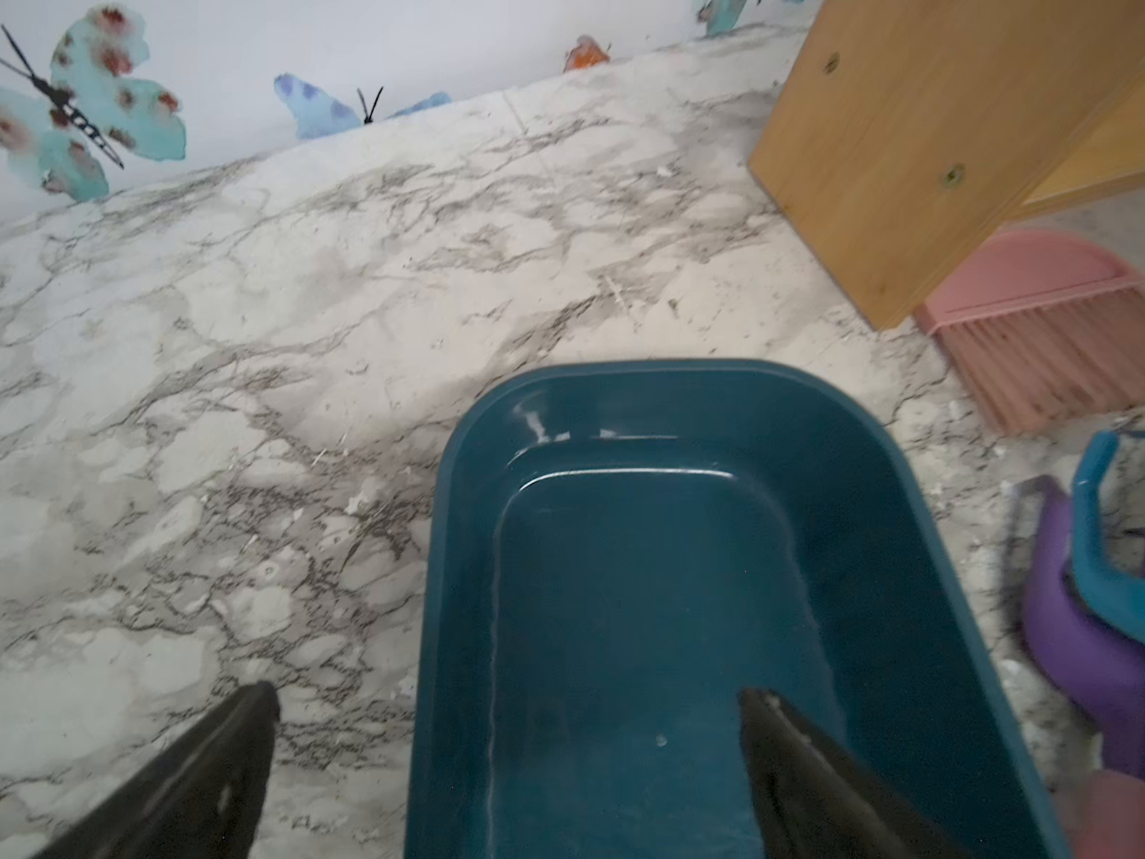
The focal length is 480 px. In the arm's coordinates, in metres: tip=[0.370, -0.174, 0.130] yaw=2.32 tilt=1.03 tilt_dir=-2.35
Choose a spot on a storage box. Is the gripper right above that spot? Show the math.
Storage box: pixel (664, 565)
Going straight down, the gripper lands at: (520, 734)
Error right in the image: about 0.066 m
Error up in the image: about 0.060 m
Image right, in the arm's axes = (cos(yaw), sin(yaw)) = (cos(2.32), sin(2.32)) = (-0.681, 0.732)
Image up, in the arm's axes = (-sin(yaw), cos(yaw)) = (-0.732, -0.681)
Move = error right * image right + error up * image up = 0.066 * (-0.681, 0.732) + 0.060 * (-0.732, -0.681) = (-0.089, 0.007) m
New position = tip + move = (0.370, -0.174) + (-0.089, 0.007) = (0.281, -0.167) m
Length of the move = sqrt((-0.089)^2 + 0.007^2) = 0.089 m
Lined up (within 0.02 m)? 0.089 >= 0.02, so no
